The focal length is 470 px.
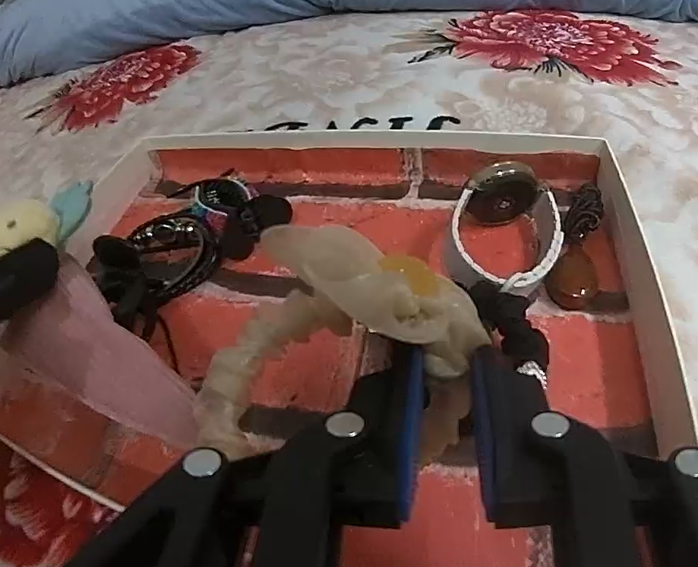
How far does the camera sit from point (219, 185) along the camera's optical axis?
0.280 m

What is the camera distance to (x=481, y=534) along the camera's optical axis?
145 mm

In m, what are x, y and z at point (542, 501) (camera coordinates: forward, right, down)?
(0.066, 0.029, 0.037)

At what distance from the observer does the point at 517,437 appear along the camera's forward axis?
0.256ft

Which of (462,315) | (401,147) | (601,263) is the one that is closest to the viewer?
(462,315)

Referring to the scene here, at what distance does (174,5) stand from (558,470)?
2.480ft

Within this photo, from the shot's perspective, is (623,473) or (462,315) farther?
(462,315)

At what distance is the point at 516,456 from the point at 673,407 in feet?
0.356

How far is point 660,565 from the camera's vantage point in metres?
0.053

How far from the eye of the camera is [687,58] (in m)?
0.377

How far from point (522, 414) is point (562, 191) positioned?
0.216m

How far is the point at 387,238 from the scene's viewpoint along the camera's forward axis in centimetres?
25.6

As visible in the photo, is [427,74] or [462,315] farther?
[427,74]

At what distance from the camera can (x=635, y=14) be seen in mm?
480

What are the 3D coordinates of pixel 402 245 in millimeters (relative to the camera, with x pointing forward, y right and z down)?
(250, 29, -20)

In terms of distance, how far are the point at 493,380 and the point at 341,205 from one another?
20.3 centimetres

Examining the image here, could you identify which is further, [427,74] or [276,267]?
[427,74]

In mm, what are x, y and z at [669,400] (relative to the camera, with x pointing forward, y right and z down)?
(141, 115, 49)

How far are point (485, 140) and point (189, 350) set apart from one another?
0.204 metres

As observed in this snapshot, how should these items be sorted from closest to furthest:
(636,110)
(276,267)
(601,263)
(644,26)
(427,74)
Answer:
(601,263) → (276,267) → (636,110) → (427,74) → (644,26)

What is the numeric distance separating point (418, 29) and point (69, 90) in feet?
1.751

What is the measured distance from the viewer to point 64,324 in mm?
144

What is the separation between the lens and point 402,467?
7.6 centimetres
